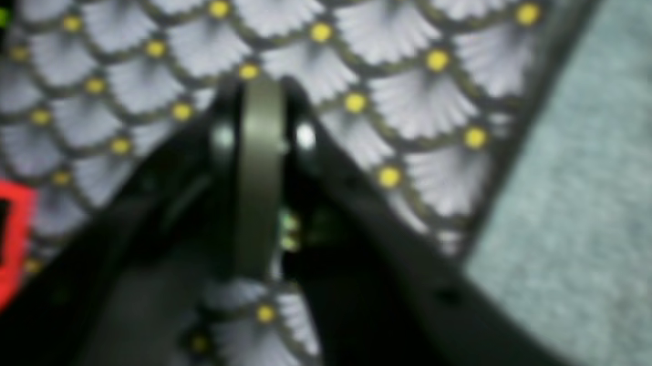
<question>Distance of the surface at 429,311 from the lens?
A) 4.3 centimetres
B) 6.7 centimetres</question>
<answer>B)</answer>
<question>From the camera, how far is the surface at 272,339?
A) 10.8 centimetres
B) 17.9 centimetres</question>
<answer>B)</answer>
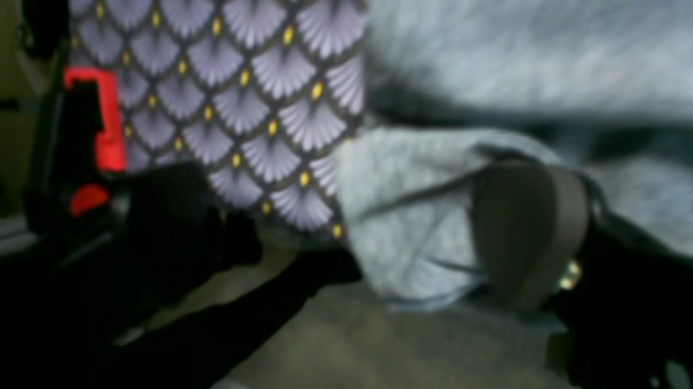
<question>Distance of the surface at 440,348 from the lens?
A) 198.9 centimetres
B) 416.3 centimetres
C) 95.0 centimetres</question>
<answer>C)</answer>
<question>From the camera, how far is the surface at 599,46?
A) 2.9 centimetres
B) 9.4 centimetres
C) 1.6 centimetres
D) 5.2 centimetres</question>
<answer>B)</answer>
